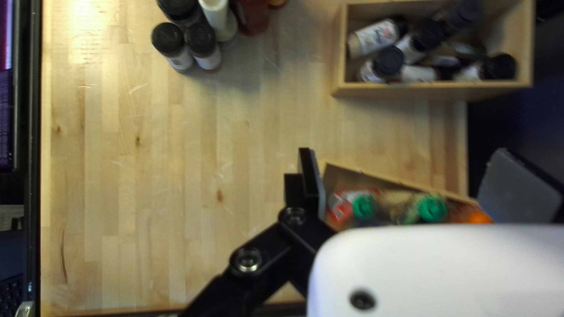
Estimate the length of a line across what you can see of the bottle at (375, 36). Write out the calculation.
Real span ≈ 10.7 cm
Edges: (347, 48), (406, 24)
Apparent span = √((406 - 347)² + (48 - 24)²) = 64 px
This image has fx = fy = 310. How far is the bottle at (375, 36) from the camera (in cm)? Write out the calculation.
Depth = focal length × real span / apparent span = 310 × 10.7 / 64 = 51.8 cm
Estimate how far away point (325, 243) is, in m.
0.093
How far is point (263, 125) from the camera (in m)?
0.556
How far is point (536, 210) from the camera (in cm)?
12.3
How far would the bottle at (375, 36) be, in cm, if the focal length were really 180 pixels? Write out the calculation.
Depth = focal length × real span / apparent span = 180 × 10.7 / 64 = 30.1 cm
